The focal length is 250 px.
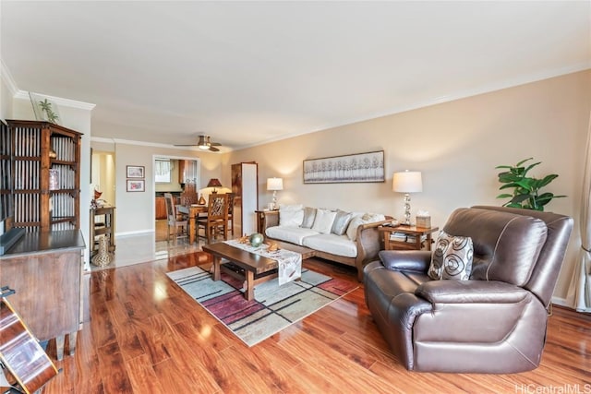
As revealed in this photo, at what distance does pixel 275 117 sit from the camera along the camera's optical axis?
13.6ft

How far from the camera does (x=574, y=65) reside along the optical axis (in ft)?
7.89

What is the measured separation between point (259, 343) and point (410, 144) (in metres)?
3.14

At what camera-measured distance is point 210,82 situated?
2779 mm

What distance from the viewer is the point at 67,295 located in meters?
1.67

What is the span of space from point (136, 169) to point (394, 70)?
6142 millimetres

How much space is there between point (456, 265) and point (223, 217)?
4.61 metres

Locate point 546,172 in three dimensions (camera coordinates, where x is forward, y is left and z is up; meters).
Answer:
(2.59, -2.57, 0.26)

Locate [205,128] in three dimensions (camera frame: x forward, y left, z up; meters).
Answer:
(4.89, 1.75, 1.33)

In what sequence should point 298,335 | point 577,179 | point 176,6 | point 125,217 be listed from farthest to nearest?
point 125,217, point 577,179, point 298,335, point 176,6

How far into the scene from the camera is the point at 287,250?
10.2 feet

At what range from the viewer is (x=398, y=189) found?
3.29 meters

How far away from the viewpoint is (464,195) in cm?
310

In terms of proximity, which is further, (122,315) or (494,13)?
(122,315)

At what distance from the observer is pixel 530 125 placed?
2.66 m

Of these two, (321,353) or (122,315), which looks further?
(122,315)

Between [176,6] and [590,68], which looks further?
[590,68]

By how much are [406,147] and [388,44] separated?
1846mm

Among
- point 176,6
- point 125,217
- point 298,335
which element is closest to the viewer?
point 176,6

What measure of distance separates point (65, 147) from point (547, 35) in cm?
491

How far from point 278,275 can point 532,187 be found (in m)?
2.71

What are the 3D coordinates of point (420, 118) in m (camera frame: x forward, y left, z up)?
(3.47, -1.72, 1.08)

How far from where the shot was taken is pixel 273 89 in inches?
118
